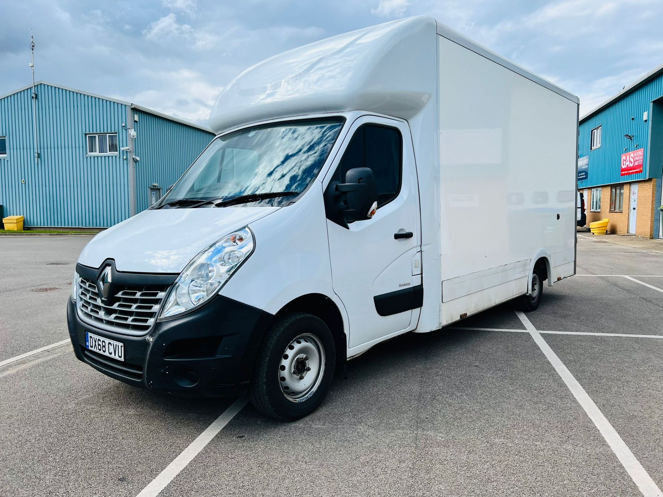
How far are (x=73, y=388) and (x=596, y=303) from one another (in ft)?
23.6

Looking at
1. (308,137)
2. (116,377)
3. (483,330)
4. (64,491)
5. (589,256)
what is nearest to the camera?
(64,491)

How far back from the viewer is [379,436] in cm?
341

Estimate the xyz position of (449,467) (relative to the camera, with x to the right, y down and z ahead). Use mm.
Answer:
(681, 1263, 3004)

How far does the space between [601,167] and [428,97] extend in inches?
1134

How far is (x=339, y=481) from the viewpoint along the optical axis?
2877 millimetres

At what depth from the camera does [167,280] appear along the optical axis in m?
3.15

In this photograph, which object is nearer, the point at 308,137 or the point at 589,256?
the point at 308,137

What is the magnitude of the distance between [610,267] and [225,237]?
1208 centimetres

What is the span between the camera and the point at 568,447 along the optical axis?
3.25 m

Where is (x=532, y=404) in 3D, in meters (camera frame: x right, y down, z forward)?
(1.52, 1.18, 3.93)

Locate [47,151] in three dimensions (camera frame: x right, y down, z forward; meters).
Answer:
(-13.57, -4.64, 24.89)

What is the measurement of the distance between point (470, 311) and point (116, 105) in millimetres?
22962

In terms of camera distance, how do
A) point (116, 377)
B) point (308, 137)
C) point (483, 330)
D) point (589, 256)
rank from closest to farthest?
point (116, 377) < point (308, 137) < point (483, 330) < point (589, 256)

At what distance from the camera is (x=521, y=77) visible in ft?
20.3

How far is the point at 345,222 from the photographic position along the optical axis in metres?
3.79

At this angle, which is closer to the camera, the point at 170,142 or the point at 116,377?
the point at 116,377

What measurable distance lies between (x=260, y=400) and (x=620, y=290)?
26.2 ft

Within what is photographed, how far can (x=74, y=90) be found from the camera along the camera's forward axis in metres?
24.3

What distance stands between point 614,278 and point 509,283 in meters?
5.94

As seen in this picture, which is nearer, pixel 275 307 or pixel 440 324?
pixel 275 307

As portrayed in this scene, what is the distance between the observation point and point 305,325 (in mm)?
3559

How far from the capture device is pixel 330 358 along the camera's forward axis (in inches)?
150
